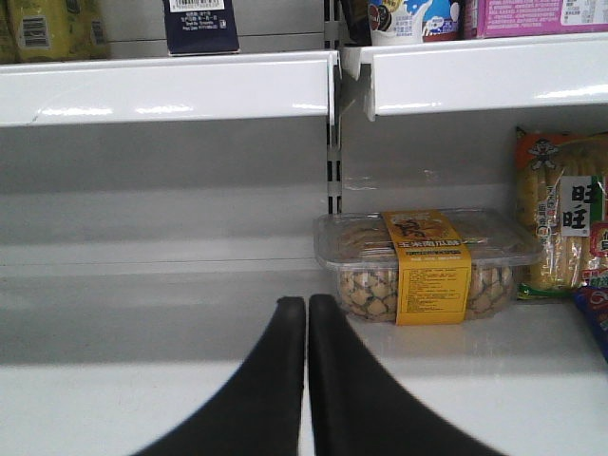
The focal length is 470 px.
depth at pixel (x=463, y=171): 24.1 inches
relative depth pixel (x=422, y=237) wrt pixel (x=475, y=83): 12.0 inches
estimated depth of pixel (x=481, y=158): 23.9 inches
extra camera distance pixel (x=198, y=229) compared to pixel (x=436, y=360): 7.6 inches
